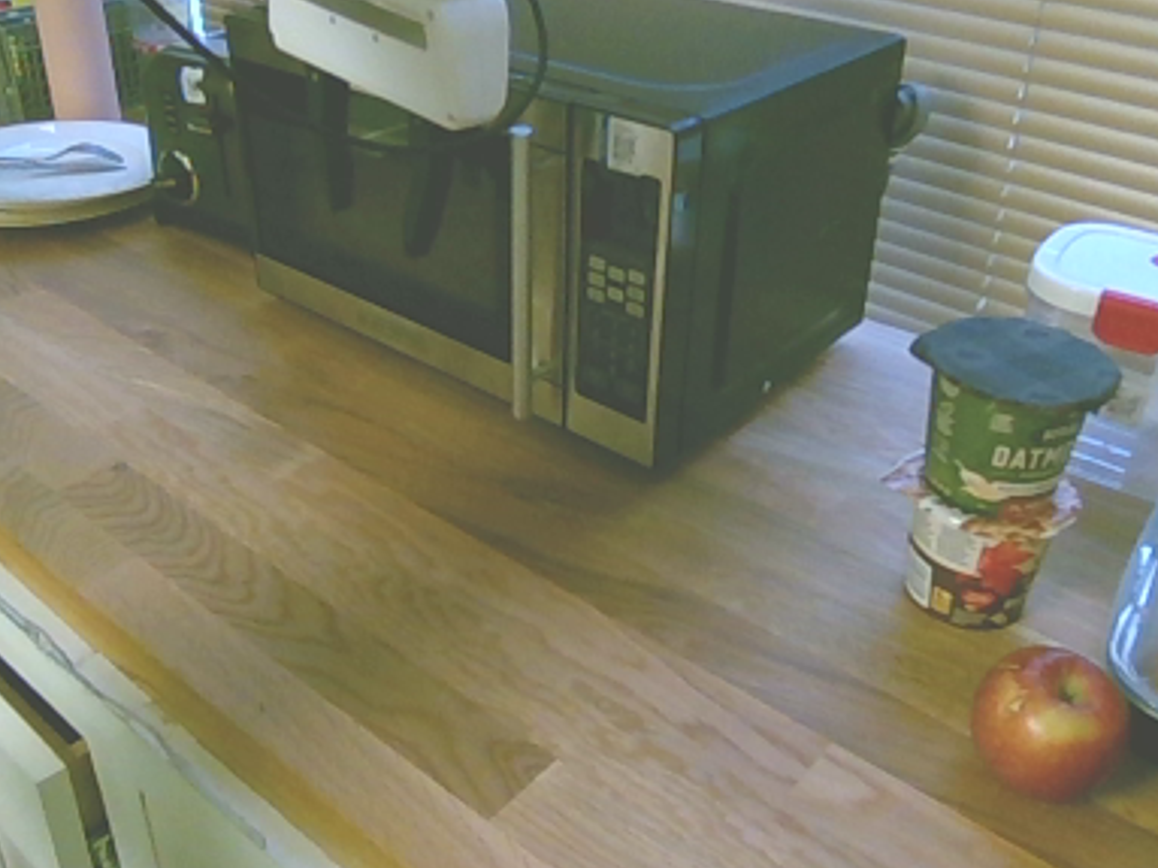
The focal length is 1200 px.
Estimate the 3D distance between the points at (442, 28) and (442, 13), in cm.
0.8
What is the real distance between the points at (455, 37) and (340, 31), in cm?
11.5
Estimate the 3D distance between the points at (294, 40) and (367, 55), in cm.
8.1
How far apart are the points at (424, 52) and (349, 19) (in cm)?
7.4
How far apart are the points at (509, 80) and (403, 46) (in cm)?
6.3
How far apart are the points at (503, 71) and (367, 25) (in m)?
0.093
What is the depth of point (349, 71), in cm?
71.6
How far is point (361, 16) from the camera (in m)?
0.694
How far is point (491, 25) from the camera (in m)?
0.638
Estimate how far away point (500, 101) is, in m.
0.659
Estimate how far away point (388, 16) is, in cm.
67.4
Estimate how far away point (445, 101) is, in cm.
65.1
